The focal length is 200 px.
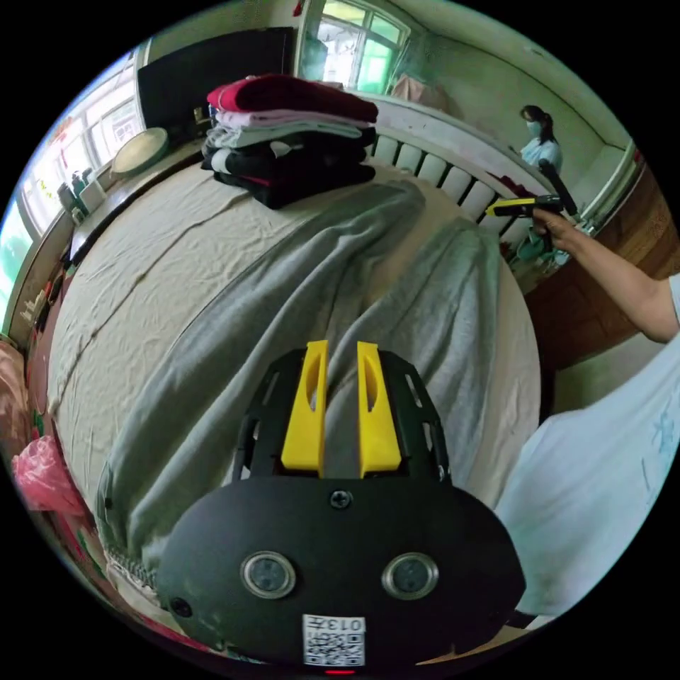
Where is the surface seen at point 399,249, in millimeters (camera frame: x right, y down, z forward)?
(101, -177, 335)

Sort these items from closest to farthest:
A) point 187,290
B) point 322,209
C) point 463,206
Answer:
point 187,290 < point 322,209 < point 463,206

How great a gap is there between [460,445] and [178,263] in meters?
0.534

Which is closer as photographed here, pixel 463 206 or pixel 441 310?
pixel 441 310

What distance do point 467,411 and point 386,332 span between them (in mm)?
158

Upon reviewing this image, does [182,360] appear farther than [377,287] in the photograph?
No

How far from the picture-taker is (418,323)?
27.4cm

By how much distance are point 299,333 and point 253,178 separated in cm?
34.7

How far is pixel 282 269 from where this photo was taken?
10.90 inches

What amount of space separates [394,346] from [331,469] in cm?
16.7

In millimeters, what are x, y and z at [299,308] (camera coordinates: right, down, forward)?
(-55, -46, 236)

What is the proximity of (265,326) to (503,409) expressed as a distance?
382 millimetres

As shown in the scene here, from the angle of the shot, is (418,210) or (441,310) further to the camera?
(418,210)

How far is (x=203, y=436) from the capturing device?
0.166 m

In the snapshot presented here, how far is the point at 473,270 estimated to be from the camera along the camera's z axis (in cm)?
33.8

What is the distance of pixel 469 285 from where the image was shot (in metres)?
0.321

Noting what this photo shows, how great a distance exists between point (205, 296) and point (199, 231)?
18.0cm

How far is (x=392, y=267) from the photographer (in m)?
0.316

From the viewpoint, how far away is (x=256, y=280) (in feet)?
0.898

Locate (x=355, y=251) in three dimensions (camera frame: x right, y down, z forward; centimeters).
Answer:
(1.9, -15.1, 29.9)

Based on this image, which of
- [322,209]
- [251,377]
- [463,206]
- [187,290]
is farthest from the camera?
[463,206]

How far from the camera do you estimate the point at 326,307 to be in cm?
25.9

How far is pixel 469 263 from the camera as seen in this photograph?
1.135 feet
